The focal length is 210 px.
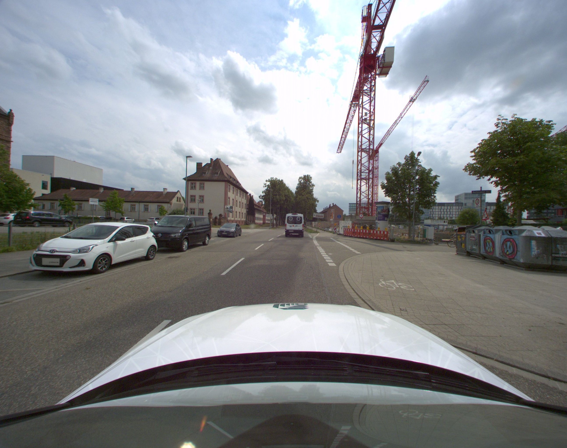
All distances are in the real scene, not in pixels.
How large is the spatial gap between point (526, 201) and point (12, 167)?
79.6ft

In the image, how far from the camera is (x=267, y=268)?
7058 mm

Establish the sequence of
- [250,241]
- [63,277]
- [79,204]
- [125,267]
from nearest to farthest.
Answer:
[63,277]
[125,267]
[250,241]
[79,204]

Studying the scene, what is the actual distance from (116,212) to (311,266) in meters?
60.5

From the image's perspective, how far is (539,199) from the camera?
10516 mm

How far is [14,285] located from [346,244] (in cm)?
1524

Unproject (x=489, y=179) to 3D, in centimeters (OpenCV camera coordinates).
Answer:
(1256, -269, 1321)

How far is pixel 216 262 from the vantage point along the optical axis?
8139 mm

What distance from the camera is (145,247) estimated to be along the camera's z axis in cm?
841

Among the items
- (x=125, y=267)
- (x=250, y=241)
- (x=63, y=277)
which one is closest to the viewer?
(x=63, y=277)

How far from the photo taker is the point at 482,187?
43.1ft

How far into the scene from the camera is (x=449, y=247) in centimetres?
1732

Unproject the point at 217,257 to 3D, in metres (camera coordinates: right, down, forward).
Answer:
(-3.08, 1.51, 9.33)

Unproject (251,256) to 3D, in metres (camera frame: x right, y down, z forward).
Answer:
(-1.66, 1.49, 9.65)

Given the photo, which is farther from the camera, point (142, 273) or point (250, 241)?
point (250, 241)

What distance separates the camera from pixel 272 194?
170 ft

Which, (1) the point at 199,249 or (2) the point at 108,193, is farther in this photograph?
(2) the point at 108,193

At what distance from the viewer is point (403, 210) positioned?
23.6 meters

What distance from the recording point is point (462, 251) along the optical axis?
41.1ft

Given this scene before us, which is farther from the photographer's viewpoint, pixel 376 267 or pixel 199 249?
pixel 199 249

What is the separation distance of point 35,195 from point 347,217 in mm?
48896

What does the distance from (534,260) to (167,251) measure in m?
15.5

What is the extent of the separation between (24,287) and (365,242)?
61.9ft
